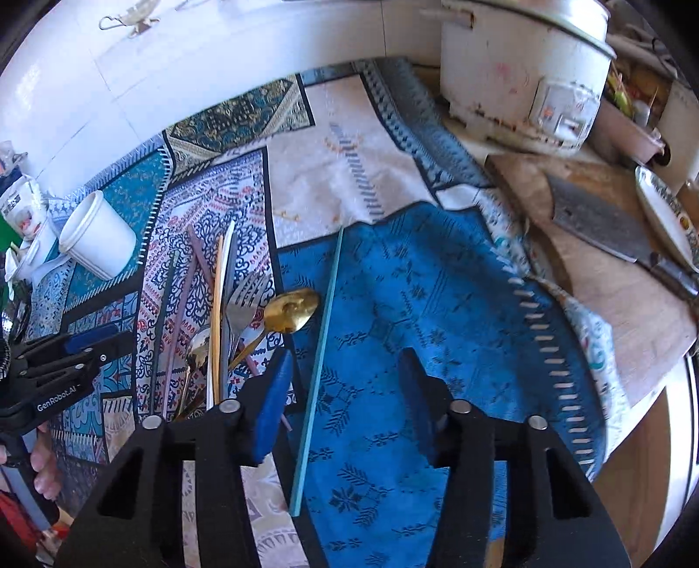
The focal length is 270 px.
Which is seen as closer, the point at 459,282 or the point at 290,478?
the point at 290,478

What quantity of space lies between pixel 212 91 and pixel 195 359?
389 millimetres

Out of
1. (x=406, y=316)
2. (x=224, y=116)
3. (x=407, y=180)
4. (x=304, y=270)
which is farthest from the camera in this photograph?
(x=224, y=116)

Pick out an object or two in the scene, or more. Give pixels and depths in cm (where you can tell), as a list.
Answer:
- wooden board (625, 315)
- cleaver (607, 223)
- teal chopstick (321, 350): 18.7 cm
- white rice cooker (524, 70)

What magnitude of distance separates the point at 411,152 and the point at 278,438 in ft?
1.04

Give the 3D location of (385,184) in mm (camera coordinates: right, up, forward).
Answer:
(44, 106, 256)

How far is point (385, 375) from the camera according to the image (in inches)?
6.95

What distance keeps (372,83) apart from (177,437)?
44.9 centimetres

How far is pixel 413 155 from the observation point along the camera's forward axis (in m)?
0.28

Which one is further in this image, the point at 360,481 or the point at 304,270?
the point at 304,270

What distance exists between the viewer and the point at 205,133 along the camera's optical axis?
340 millimetres

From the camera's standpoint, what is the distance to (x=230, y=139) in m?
0.35

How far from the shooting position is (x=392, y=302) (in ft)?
0.64

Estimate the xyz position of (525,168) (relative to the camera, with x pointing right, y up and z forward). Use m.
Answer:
(0.209, 0.137, 0.231)

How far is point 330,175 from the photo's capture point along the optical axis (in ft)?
0.90

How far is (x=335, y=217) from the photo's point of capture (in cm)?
24.3

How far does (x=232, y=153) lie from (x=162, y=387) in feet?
1.04

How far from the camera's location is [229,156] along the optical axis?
0.33 metres
